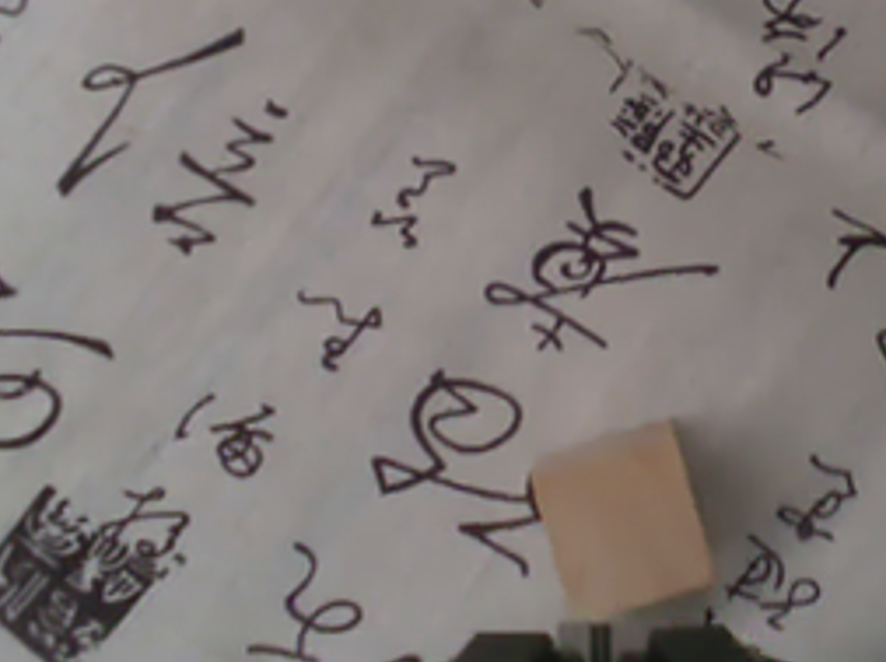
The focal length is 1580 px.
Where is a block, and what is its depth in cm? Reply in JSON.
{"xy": [614, 502], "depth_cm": 31.1}
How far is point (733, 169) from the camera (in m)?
0.338
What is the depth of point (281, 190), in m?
0.339
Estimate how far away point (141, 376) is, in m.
0.340
